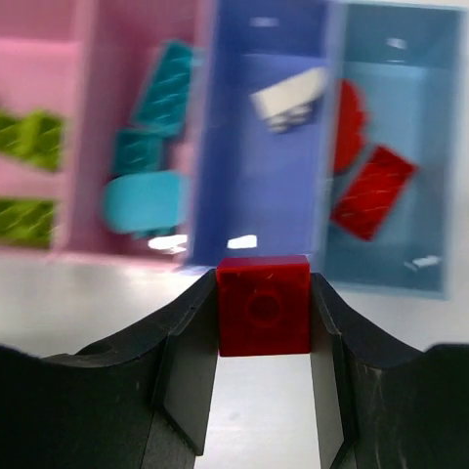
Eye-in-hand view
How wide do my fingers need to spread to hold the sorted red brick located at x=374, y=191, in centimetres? approx. 3.3 centimetres
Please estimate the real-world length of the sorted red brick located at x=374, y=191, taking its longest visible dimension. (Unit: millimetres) approx. 64 millimetres
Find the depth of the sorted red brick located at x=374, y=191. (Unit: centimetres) approx. 26.4 centimetres
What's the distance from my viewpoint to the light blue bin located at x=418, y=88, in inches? approx. 11.1 inches
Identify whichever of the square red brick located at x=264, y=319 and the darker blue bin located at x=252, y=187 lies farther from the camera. the darker blue bin
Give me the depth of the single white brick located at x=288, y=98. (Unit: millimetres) approx. 256 millimetres
